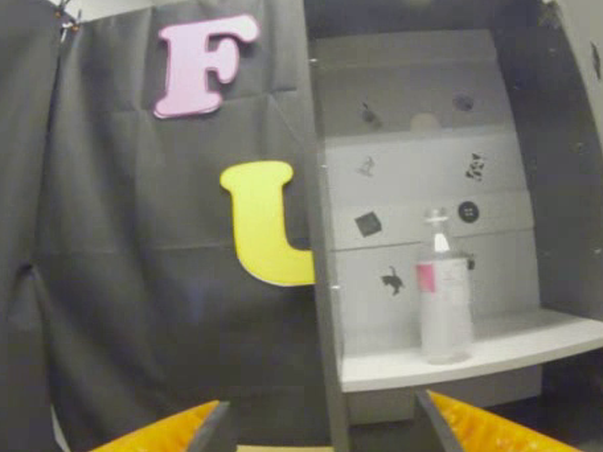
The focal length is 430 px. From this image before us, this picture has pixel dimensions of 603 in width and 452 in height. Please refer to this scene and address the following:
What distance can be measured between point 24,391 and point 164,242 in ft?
1.839

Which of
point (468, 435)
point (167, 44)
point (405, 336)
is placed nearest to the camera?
point (468, 435)

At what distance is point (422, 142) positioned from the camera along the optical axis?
0.766 meters

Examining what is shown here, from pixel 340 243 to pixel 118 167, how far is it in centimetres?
61.3

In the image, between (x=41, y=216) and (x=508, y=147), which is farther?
(x=41, y=216)

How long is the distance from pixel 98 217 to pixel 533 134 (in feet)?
3.191

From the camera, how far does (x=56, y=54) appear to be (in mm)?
1070

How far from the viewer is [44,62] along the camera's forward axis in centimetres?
102.5

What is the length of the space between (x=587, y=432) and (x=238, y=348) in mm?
724

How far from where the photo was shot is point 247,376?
0.900m

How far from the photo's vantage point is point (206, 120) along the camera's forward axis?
3.337 ft

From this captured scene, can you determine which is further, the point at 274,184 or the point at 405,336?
the point at 274,184

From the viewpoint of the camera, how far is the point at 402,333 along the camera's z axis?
0.700m

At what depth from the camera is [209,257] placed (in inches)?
37.04

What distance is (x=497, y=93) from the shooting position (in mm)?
754

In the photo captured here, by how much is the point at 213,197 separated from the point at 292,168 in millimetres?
200

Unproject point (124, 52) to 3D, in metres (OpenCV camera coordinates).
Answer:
(-0.531, -0.567, 1.073)

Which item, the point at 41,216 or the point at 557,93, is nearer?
the point at 557,93

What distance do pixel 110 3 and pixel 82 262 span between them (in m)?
1.974

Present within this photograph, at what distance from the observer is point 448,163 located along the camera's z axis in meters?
0.753

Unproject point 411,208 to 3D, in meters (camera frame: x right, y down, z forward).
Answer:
(0.201, -0.035, 0.752)

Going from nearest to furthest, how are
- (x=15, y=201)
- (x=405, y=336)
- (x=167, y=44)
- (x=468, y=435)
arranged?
(x=468, y=435)
(x=405, y=336)
(x=15, y=201)
(x=167, y=44)

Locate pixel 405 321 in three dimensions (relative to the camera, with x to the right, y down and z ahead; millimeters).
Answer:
(184, 199, 730)
